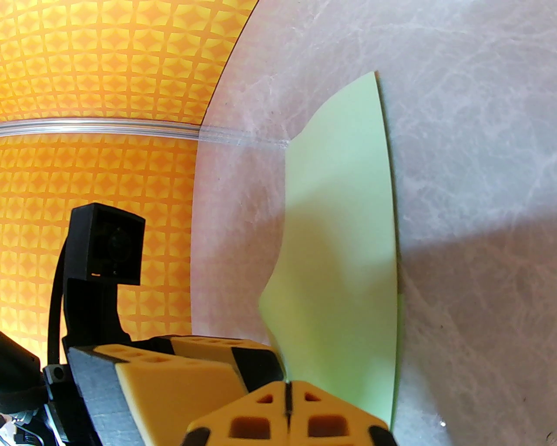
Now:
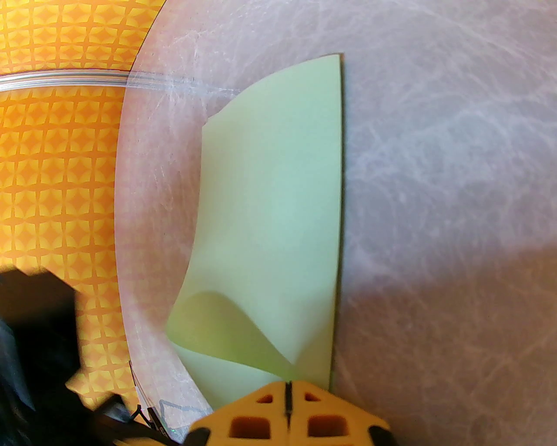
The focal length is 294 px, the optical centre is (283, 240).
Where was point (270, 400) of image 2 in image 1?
on the gripper
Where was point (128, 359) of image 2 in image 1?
hidden
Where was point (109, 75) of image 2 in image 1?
[181, 127]
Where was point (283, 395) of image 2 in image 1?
on the gripper
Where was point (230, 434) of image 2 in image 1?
on the gripper
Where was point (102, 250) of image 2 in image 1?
[176, 291]
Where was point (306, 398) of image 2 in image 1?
on the gripper
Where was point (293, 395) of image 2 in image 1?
on the gripper
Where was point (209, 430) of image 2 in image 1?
on the gripper
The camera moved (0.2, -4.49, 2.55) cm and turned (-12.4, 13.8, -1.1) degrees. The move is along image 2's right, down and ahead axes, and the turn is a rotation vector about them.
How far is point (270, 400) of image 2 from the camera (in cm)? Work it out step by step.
Same point in image 1: it moves with the camera, so can't triangulate
Depth ~ 7.7 cm
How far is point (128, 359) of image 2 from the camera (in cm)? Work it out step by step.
Same point in image 1: hidden, so can't triangulate
Depth ~ 59.5 cm
